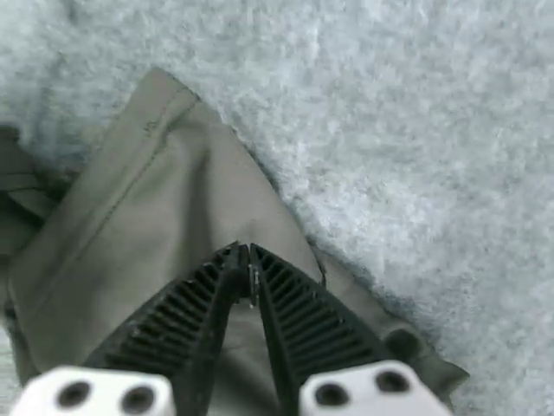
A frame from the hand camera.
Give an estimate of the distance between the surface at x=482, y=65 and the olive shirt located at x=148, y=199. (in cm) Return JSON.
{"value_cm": 12.5}

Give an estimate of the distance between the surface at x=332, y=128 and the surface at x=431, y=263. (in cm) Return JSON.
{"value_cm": 7.4}

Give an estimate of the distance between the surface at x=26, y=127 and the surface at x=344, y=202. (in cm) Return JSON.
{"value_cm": 12.7}

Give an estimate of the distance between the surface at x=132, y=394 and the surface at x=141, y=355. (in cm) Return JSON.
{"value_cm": 1.0}

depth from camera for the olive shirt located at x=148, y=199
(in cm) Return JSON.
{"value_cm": 14.8}

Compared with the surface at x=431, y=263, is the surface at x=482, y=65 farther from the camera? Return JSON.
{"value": false}

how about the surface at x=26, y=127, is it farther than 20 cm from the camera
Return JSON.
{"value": false}

